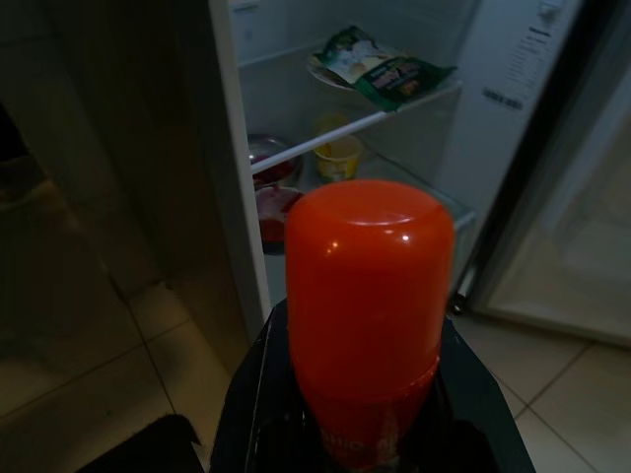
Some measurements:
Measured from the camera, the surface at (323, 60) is 64.7 centimetres away.
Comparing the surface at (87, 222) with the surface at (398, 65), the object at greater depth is the surface at (87, 222).
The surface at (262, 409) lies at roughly 6.6 centimetres from the camera.
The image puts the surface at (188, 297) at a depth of 81.4 centimetres.
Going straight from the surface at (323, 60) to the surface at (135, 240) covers 61.1 centimetres.
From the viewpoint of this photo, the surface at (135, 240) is 94.2 centimetres away.
